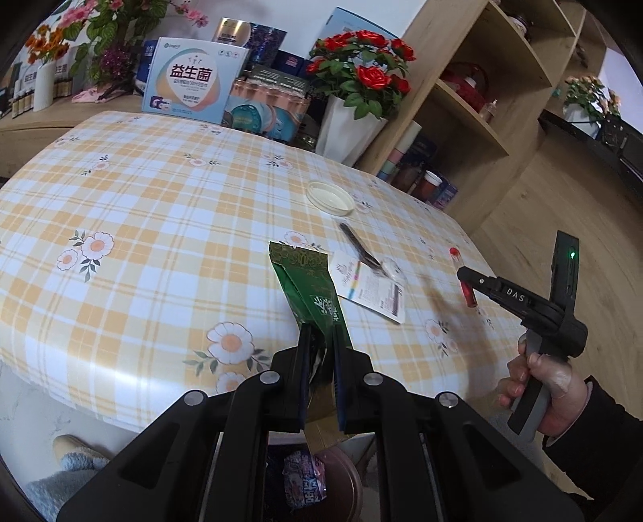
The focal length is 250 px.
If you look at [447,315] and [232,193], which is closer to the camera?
[232,193]

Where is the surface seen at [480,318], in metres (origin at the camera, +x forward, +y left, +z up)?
(0.401, -0.312, -0.101)

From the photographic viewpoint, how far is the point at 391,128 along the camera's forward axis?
584mm

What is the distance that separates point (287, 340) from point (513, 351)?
49.1 cm

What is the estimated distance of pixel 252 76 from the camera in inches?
20.92

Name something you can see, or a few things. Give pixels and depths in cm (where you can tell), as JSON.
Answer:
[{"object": "round bin", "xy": [342, 478], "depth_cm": 32.7}, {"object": "table", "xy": [141, 225], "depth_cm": 21.4}, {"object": "white paper card", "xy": [372, 287], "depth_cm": 29.0}, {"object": "crumpled wrapper", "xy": [304, 480]}, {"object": "flat green packet", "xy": [308, 285], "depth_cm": 13.4}]

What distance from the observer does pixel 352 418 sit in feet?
0.200

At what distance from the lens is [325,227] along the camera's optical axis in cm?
36.3

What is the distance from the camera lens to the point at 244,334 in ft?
0.643

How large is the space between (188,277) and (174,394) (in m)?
0.107

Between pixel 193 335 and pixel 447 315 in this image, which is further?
pixel 447 315

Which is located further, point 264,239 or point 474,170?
point 474,170

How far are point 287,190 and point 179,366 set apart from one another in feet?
1.029

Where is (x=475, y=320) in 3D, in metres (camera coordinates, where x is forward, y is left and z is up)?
(0.386, -0.289, -0.099)

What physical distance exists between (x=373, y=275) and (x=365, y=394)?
245mm

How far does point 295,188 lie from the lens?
0.405 meters

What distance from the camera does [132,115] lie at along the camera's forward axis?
36.8cm

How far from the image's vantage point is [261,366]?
182 millimetres
